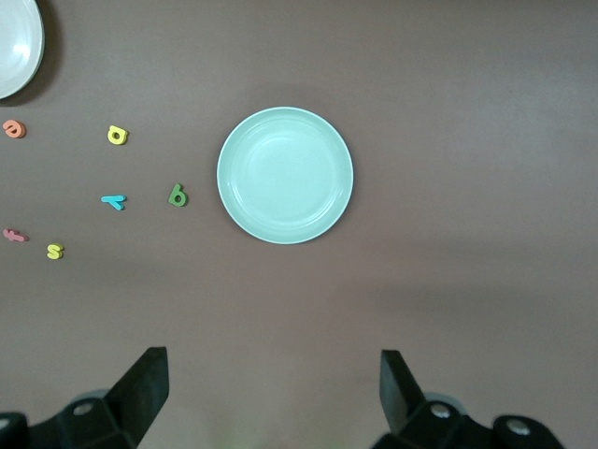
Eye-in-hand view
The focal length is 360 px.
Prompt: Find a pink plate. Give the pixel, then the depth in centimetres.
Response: No pink plate in view, so I can't say.

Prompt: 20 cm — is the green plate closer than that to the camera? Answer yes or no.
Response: No

